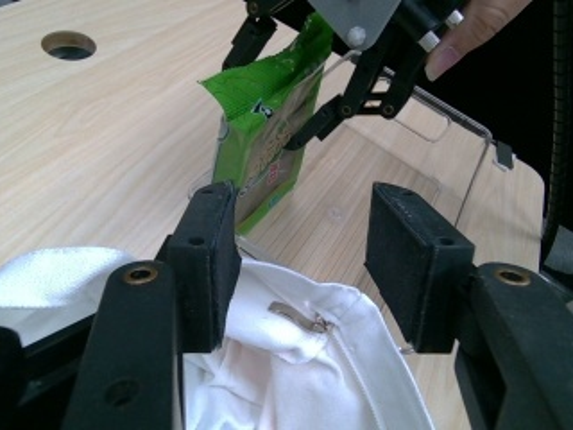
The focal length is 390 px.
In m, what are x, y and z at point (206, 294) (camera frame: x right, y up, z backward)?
(-0.017, -0.017, -0.080)

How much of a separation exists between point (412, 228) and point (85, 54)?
0.411 meters

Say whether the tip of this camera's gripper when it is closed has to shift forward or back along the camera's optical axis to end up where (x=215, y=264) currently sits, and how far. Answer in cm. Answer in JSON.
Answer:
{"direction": "back", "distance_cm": 3.1}

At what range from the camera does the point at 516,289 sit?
71 mm

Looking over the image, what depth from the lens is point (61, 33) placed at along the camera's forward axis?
391 millimetres

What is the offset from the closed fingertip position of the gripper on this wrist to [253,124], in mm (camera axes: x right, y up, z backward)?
(-24, 46, -79)

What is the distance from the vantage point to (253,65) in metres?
0.197

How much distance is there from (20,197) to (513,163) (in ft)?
1.715

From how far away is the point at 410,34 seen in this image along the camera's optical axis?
177 millimetres

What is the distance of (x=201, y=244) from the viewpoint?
0.081m

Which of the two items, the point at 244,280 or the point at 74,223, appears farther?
the point at 74,223

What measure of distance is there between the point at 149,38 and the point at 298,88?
28.2 centimetres

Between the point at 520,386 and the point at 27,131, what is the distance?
36.3cm

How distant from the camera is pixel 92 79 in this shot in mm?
364

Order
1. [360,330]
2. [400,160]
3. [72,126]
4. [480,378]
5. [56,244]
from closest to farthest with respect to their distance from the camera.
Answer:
[480,378] < [360,330] < [56,244] < [72,126] < [400,160]

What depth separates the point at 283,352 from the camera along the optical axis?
0.198 meters

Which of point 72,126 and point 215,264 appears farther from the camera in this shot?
point 72,126

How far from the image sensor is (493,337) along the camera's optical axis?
66mm

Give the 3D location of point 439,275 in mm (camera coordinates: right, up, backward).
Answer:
(32, -12, -81)

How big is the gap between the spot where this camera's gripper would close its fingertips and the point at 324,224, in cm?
23.5

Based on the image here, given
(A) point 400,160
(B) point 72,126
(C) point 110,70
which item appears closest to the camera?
(B) point 72,126

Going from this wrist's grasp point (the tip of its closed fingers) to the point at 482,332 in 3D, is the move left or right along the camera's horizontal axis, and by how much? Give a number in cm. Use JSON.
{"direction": "right", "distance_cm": 2.9}

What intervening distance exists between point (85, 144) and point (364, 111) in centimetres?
23.6

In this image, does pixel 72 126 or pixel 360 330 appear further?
pixel 72 126

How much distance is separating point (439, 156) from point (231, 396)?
356mm

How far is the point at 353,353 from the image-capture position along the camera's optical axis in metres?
0.197

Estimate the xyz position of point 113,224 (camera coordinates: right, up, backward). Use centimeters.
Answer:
(-12.8, -0.7, -28.5)
